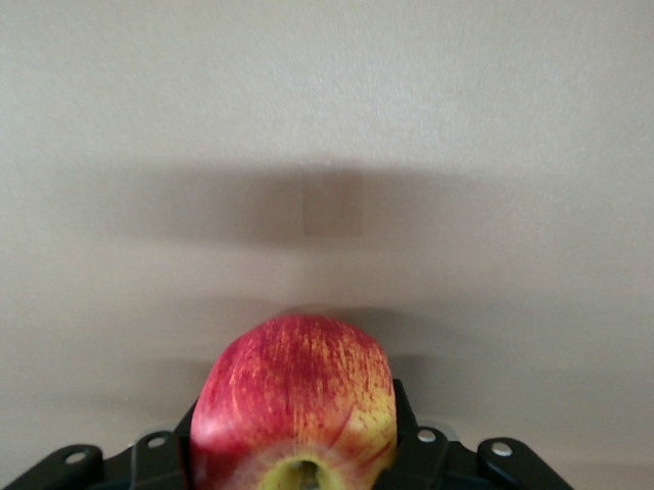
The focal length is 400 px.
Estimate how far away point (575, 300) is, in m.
0.156
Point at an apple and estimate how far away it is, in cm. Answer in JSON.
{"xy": [293, 413], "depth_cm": 10.0}
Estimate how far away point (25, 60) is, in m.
0.138
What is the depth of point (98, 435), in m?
0.173
